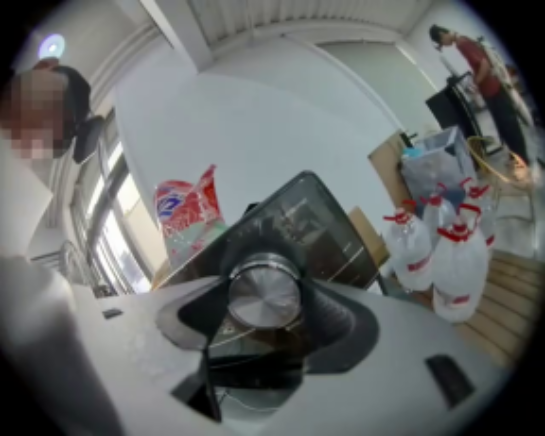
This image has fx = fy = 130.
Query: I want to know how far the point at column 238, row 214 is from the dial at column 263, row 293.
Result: 0.798 m.
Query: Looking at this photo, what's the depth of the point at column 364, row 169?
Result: 0.815 m.
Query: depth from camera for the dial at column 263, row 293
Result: 0.102 m.
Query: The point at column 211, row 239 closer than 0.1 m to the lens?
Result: No.
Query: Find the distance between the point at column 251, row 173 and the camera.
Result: 0.846 m.
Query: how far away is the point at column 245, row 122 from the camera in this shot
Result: 0.816 m.
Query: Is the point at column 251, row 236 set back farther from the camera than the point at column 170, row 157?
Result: No.
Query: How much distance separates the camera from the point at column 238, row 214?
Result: 0.871 m.
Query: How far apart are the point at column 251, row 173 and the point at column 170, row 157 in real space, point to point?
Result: 0.704 m.
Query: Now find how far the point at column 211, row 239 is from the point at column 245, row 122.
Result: 0.961 m.
